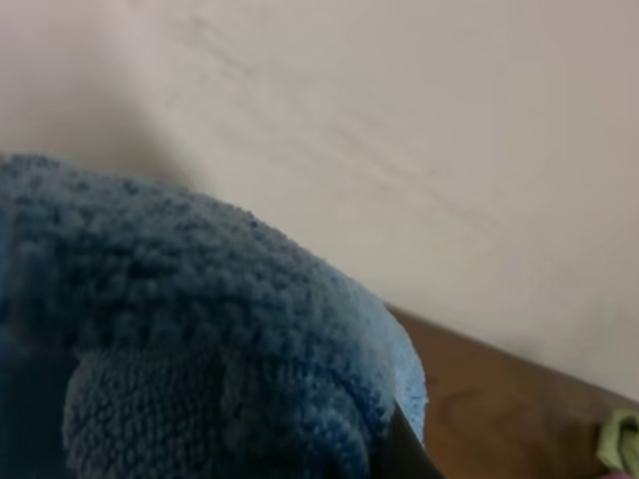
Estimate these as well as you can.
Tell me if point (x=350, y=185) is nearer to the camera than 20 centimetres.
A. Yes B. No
B. No
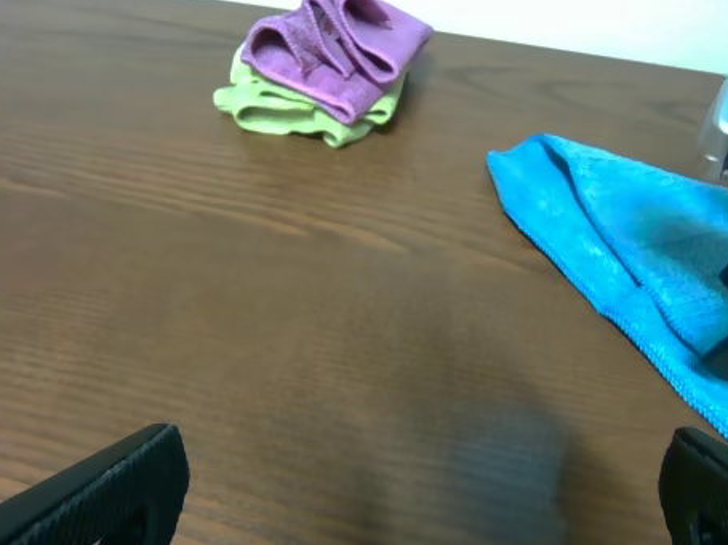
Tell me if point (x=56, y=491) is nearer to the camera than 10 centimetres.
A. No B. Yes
B. Yes
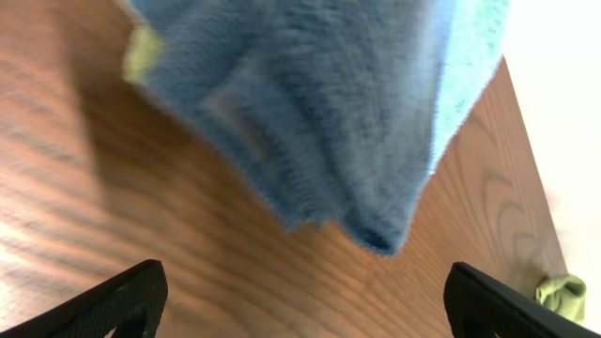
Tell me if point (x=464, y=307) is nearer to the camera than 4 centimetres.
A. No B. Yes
A. No
